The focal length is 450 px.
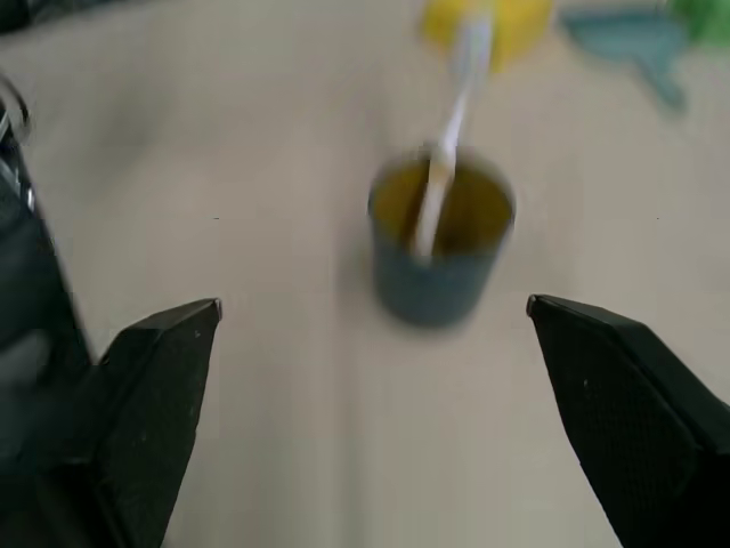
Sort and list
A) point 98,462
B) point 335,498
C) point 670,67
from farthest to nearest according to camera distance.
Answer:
point 670,67 → point 335,498 → point 98,462

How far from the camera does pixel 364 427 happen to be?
276mm

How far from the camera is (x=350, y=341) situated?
307 mm

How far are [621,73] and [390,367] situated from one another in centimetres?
40.4

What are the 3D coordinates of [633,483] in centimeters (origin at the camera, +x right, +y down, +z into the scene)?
(4.2, 3.2, 6.7)

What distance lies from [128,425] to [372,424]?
231 millimetres

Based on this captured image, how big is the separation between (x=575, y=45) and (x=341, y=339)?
0.426 m

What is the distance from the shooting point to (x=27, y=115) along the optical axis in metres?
0.454

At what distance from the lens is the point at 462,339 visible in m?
0.302

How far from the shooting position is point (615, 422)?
7.2 centimetres

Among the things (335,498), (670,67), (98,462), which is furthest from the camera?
(670,67)

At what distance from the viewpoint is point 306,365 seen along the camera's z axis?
0.980 feet

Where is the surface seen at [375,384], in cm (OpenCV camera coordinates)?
(1.1, 7.1, 29.0)

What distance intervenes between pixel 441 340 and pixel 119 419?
0.261 m

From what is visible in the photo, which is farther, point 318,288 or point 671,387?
point 318,288

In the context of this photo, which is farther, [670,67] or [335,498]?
[670,67]

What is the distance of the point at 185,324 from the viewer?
84 millimetres

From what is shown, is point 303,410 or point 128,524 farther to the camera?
point 303,410

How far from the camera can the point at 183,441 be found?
7.9 centimetres

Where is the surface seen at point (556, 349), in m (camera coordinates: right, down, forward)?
(0.041, 0.016, 0.094)

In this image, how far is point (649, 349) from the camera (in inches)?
2.74

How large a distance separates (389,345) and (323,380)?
50 mm

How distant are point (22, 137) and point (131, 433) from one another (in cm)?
50.2
